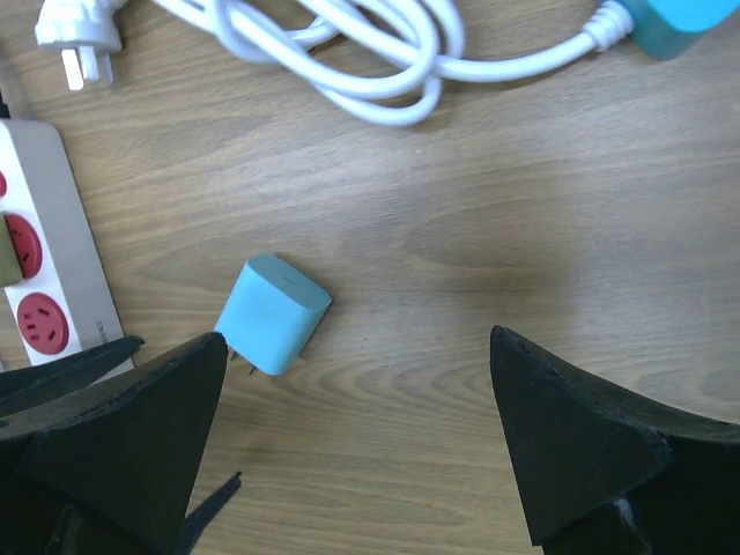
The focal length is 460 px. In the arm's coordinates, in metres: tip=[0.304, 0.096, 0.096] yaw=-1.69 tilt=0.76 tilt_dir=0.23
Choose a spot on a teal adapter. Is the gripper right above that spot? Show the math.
Teal adapter: pixel (275, 306)
Where the gripper would land: (410, 296)
Gap right in the image ≈ -0.056 m
Gap up in the image ≈ -0.003 m
Image right, in the arm's axes = (cos(yaw), sin(yaw)) = (cos(-1.69), sin(-1.69)) = (-0.119, -0.993)
Image up, in the arm's axes = (-sin(yaw), cos(yaw)) = (0.993, -0.119)
Move = gap right × image right + gap up × image up = -0.056 × (-0.119, -0.993) + (-0.003) × (0.993, -0.119) = (0.004, 0.056) m
New position = tip + move = (0.304, 0.096) + (0.004, 0.056) = (0.308, 0.152) m
Distance to move = √(0.004² + 0.056²) = 0.056 m
Lined up (within 0.02 m)? 0.056 ≥ 0.02, so no
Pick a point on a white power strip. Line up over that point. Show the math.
White power strip: pixel (63, 309)
Where the gripper would land: (410, 296)
Gap right in the image ≈ -0.188 m
Gap up in the image ≈ -0.011 m
Image right, in the arm's axes = (cos(yaw), sin(yaw)) = (cos(-1.69), sin(-1.69)) = (-0.119, -0.993)
Image up, in the arm's axes = (-sin(yaw), cos(yaw)) = (0.993, -0.119)
Move = gap right × image right + gap up × image up = -0.188 × (-0.119, -0.993) + (-0.011) × (0.993, -0.119) = (0.011, 0.188) m
New position = tip + move = (0.304, 0.096) + (0.011, 0.188) = (0.315, 0.284) m
Distance to move = √(0.011² + 0.188²) = 0.188 m
Lined up to begin with (within 0.02 m)? 0.188 ≥ 0.02, so no
